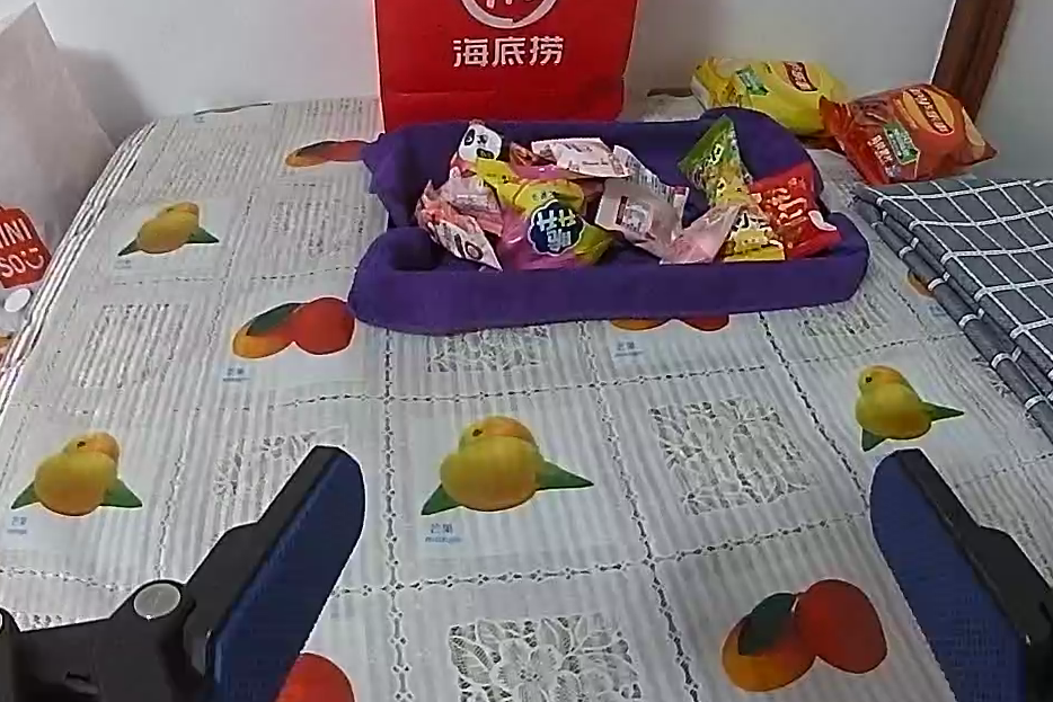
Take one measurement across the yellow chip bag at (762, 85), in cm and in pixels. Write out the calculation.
Real span ~ 13.4 cm
Opposite edges: (697, 66), (819, 102)
Span in pixels = sqrt((819 - 697)**2 + (102 - 66)**2) = 127 px
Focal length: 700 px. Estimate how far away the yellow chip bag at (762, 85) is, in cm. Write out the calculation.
Depth = focal length * real span / span in pixels = 700 * 13.4 / 127 = 73.9 cm
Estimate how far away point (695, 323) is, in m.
0.452
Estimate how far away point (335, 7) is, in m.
0.613
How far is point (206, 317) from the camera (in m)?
0.403
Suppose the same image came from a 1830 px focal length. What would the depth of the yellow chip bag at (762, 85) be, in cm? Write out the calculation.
Depth = focal length * real span / span in pixels = 1830 * 13.4 / 127 = 193.1 cm
